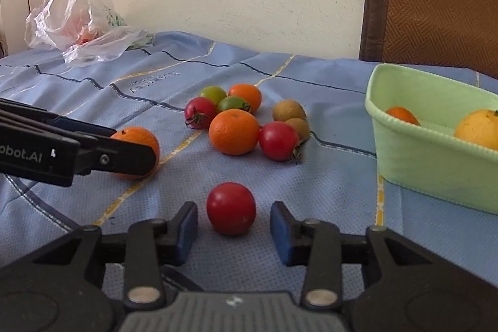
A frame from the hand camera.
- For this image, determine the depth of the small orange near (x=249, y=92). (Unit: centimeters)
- approximately 27.9 centimeters
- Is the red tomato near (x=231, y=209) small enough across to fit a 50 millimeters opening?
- yes
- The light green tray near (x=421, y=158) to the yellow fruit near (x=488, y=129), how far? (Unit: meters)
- approximately 0.070 meters
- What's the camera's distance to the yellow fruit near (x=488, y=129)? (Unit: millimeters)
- approximately 159 millimeters
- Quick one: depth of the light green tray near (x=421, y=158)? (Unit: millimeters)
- approximately 163 millimeters
